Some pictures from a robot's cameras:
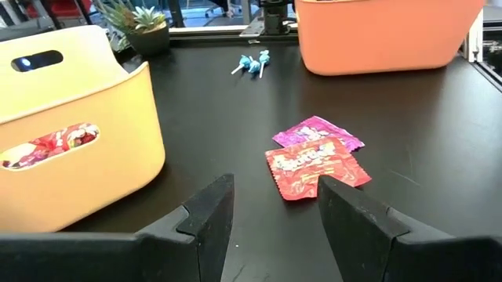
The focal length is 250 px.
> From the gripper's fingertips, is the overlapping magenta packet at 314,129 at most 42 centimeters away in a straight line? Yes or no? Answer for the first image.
Yes
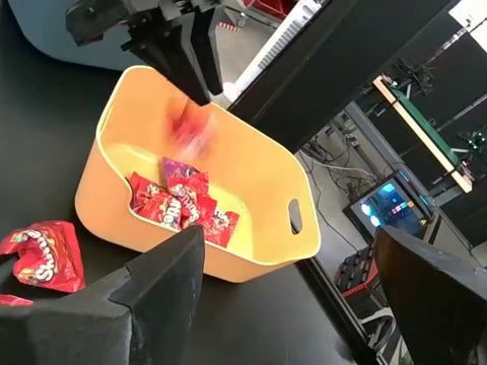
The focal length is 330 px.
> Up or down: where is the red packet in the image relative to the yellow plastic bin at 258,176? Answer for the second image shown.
Down
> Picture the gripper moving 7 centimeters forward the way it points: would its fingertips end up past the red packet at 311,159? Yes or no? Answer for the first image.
No
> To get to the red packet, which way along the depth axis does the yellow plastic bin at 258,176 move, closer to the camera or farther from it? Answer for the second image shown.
Closer
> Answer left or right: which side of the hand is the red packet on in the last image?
Left
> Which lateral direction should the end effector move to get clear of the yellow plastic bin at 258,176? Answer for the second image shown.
Right
